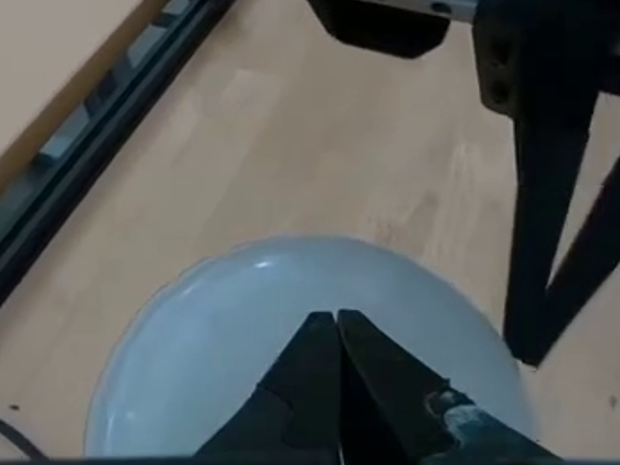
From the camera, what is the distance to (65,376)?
0.30 meters

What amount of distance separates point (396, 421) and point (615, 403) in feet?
0.90

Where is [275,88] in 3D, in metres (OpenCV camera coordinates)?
(-0.026, -0.105, 0.423)

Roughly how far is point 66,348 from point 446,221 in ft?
0.76

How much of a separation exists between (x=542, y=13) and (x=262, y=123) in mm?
283

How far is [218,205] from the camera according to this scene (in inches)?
14.26

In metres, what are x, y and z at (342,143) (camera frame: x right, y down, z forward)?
(0.021, -0.060, 0.391)

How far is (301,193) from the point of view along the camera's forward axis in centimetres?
36.7

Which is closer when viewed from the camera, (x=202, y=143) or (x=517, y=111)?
(x=517, y=111)

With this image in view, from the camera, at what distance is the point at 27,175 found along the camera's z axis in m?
0.38

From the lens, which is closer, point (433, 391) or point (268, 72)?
point (433, 391)

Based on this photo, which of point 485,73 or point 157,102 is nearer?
point 485,73

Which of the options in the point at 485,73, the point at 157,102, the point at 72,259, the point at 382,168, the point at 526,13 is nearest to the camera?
the point at 526,13

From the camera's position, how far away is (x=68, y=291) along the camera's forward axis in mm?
327

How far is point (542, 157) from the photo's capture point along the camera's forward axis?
0.450 feet

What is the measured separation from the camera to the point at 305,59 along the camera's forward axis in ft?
1.44

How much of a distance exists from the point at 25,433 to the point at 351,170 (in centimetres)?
24.2

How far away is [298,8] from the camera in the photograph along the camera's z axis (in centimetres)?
47.7

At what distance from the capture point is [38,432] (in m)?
0.28

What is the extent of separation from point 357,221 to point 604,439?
0.17m

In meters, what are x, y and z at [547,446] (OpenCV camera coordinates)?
(0.114, 0.103, 0.280)

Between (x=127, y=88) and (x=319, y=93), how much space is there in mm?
136

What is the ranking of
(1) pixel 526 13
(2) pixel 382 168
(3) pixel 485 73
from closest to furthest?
(1) pixel 526 13
(3) pixel 485 73
(2) pixel 382 168
